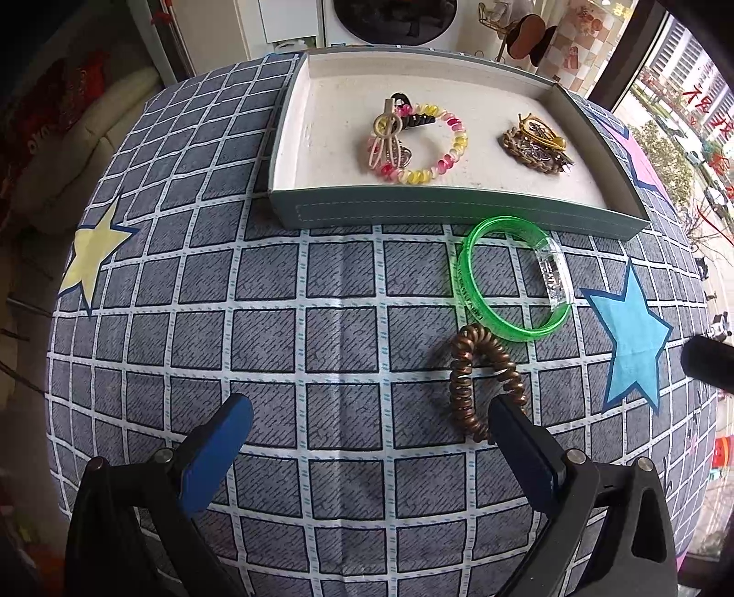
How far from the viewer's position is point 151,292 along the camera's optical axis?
150mm

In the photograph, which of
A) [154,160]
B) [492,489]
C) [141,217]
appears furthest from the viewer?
[154,160]

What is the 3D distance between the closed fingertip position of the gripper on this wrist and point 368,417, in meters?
0.016

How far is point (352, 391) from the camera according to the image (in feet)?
0.449

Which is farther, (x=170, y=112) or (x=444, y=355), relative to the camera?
(x=170, y=112)

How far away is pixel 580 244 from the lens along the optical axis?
0.549 feet

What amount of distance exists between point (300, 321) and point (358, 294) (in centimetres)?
3.4

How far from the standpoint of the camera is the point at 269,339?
144 millimetres

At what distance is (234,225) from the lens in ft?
0.538

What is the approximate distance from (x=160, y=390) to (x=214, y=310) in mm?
62

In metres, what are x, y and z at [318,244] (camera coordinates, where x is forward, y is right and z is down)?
(0.160, -0.030, -0.040)

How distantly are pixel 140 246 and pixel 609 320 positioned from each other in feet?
1.166

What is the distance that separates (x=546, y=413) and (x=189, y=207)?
276 millimetres

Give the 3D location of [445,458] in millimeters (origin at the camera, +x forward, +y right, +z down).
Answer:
(128, 39, 74)

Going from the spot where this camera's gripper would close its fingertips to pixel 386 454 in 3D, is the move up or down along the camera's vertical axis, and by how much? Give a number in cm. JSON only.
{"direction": "down", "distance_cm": 3.5}

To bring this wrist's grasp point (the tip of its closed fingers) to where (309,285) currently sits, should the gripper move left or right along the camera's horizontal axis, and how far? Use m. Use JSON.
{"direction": "left", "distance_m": 0.033}

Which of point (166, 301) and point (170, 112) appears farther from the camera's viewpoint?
point (170, 112)

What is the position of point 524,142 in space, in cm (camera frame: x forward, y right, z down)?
(18.0, 13.0, -14.4)

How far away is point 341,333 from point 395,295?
35mm

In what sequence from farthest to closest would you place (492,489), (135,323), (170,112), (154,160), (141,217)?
(170,112) > (154,160) > (141,217) > (135,323) > (492,489)

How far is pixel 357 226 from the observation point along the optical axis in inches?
6.44

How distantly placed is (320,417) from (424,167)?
170 mm

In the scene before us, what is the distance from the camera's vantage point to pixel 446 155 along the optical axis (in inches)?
6.38

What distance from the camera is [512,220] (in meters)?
0.152

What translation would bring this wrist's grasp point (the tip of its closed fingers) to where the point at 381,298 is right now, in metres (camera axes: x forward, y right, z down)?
(0.020, 0.007, -0.043)

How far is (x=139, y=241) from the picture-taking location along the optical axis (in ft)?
0.531
